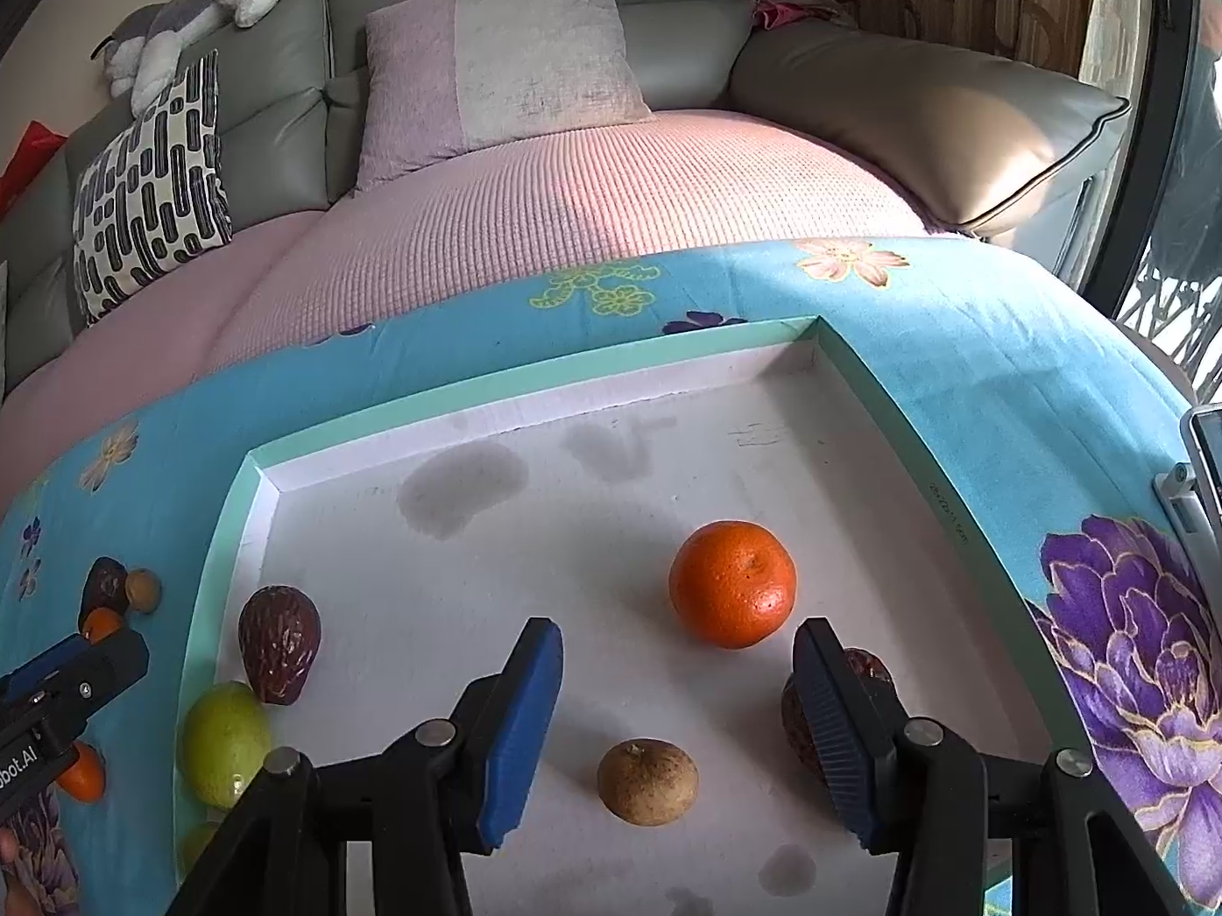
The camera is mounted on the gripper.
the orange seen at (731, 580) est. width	3.8 cm.
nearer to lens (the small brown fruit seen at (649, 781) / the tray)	The small brown fruit.
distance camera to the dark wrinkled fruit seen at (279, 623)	14.9 cm.
